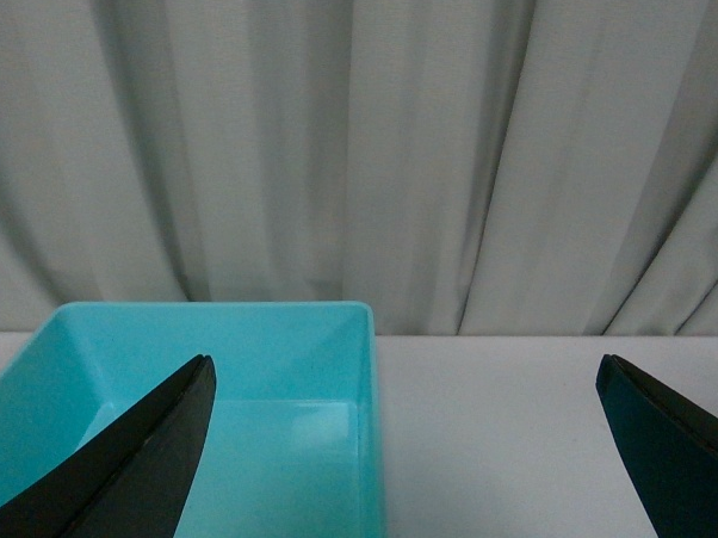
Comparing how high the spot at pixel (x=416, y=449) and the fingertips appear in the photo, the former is lower.
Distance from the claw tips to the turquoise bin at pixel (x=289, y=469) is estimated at 308 mm.
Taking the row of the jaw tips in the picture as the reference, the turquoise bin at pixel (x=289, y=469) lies below it.
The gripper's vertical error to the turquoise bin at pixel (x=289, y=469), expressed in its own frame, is 257 mm down.
